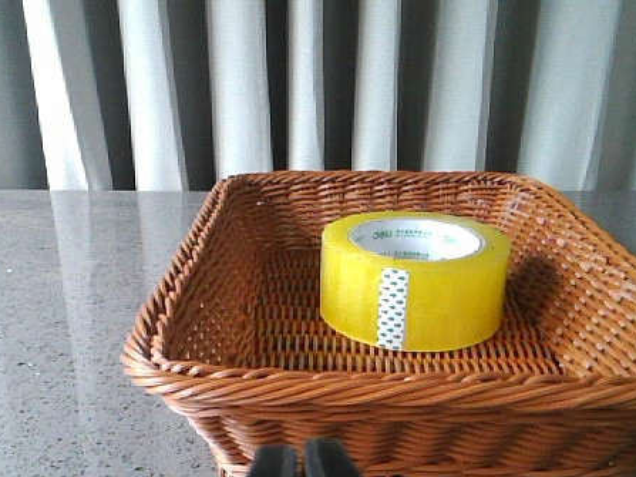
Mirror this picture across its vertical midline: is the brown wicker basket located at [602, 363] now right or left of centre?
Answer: Left
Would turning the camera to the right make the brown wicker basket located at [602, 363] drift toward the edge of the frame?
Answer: No
